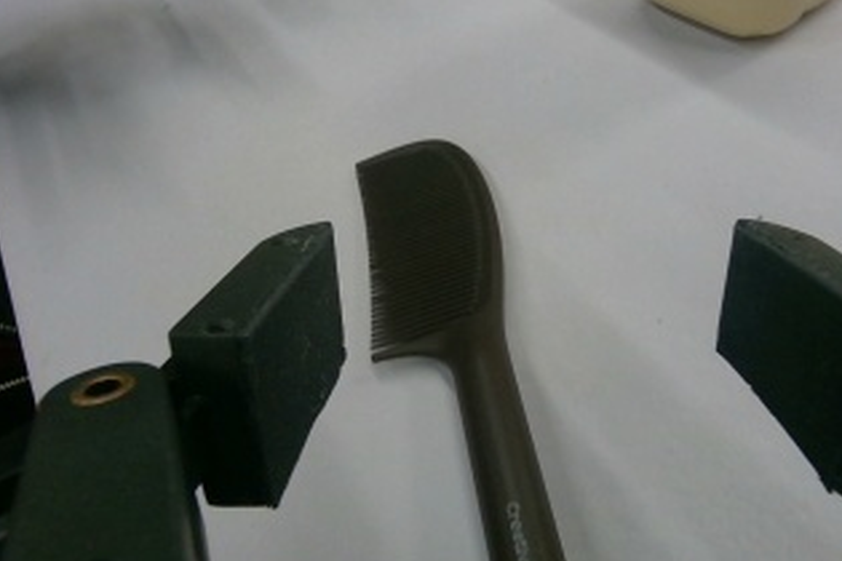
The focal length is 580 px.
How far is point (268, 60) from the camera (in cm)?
32.5
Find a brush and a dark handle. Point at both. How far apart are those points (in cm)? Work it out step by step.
Brush: pixel (426, 199), depth ≈ 23.1 cm
Dark handle: pixel (525, 548), depth ≈ 14.1 cm
Gap in the image plane ≈ 10.2 cm
Depth gap = 23.1 - 14.1 = 9.0 cm
Distance = sqrt(gap in the image plane^2 + depth gap^2) = sqrt(10.2^2 + 9.0^2) = 13.6 cm
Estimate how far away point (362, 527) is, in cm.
16.7
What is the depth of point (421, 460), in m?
0.175
